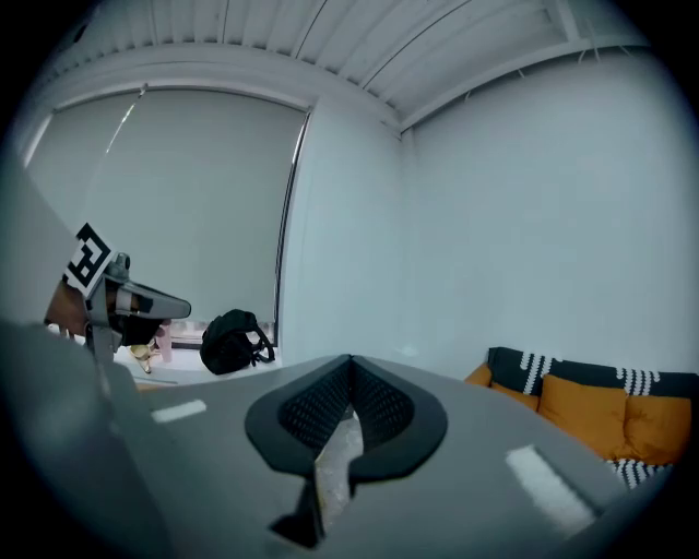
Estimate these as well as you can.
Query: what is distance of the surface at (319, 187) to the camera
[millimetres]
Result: 1068 millimetres
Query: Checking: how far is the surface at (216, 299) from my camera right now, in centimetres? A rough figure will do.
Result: 95 centimetres
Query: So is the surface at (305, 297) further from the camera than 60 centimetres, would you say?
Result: yes
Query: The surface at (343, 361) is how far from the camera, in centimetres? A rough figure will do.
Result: 10 centimetres
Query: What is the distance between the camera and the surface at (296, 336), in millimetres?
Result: 1021 millimetres
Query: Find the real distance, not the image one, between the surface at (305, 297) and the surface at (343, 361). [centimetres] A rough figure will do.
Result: 100 centimetres
